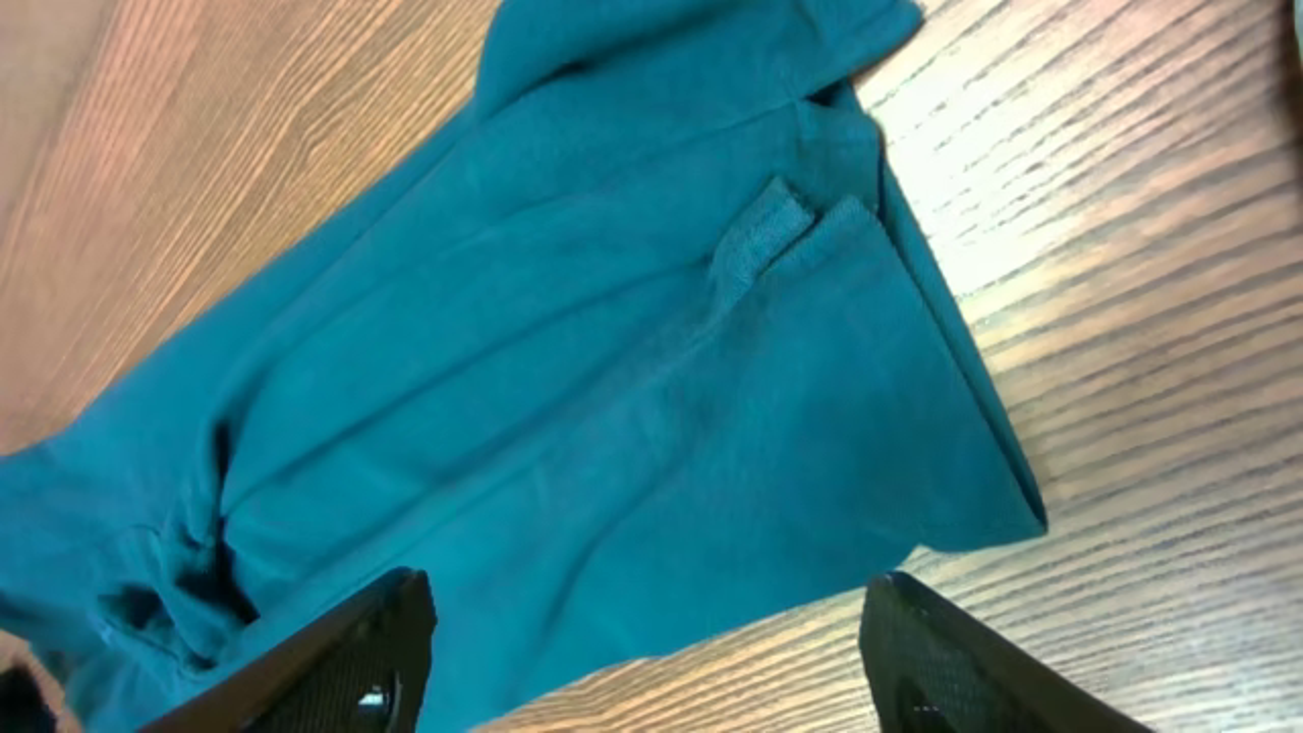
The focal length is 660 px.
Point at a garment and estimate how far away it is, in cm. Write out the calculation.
Location: (595, 385)
Endpoints: (406, 162), (580, 675)
Size in the image = √((580 − 406)² + (675 − 162)²) = 542 px
True size ≈ 22.7 cm
Depth = focal length × true size ÷ size in the image = 660 × 22.7 ÷ 542 = 27.6 cm
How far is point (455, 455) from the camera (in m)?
0.297
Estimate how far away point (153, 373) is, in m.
0.392
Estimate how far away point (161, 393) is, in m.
0.391
